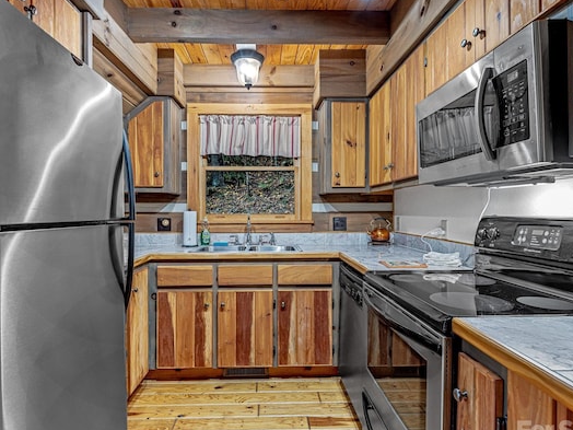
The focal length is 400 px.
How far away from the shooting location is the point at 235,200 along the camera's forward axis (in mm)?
3470

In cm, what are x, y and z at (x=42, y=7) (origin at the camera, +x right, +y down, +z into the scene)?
(-90, -76, 147)

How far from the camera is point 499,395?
84cm

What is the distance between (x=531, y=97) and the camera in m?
1.12

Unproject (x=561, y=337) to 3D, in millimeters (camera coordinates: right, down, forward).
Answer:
(582, 260, 854)

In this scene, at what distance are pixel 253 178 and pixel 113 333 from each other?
2205mm

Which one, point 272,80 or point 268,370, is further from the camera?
point 272,80

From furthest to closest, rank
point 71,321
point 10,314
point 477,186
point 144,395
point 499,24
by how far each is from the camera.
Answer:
point 144,395
point 477,186
point 499,24
point 71,321
point 10,314

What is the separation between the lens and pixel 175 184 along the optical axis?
318 centimetres

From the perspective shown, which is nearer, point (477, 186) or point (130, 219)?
point (130, 219)

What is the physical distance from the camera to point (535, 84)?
111 centimetres

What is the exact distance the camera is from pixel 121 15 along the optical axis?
8.05 ft

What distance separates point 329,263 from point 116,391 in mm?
1651

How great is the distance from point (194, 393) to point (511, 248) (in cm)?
204

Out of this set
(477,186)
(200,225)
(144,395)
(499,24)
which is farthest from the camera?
(200,225)

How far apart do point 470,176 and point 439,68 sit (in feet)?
2.13

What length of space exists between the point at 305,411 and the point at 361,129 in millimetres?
2058

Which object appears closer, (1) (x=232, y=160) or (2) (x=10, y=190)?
(2) (x=10, y=190)

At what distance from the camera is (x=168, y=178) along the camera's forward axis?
10.1 feet

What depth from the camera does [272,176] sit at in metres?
3.51

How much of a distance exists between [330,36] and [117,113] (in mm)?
1651

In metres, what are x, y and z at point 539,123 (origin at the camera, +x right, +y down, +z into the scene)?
(0.69, -0.25, 1.10)

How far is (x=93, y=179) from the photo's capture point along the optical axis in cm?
129
